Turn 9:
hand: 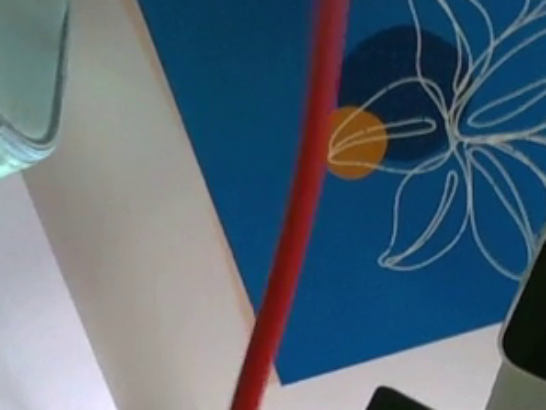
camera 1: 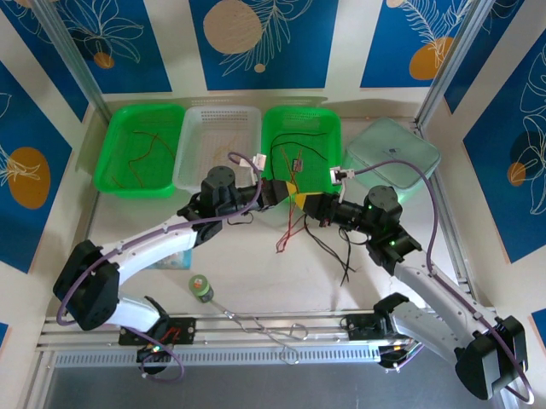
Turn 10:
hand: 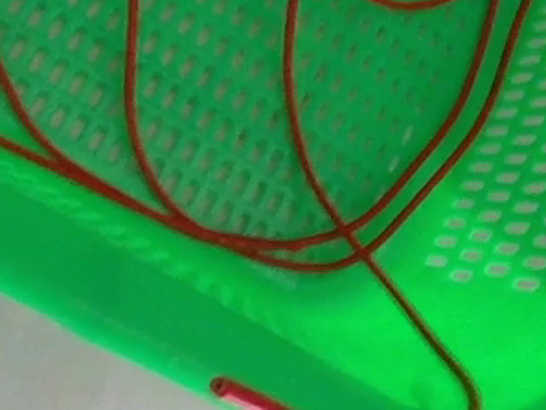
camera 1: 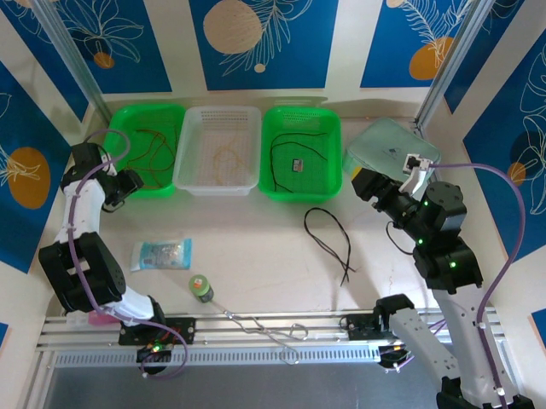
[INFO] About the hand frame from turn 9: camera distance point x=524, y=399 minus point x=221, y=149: -48.5 centimeters
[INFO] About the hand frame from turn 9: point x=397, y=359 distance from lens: 64.7 centimeters
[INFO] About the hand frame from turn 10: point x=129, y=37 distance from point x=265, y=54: 4.5 centimeters
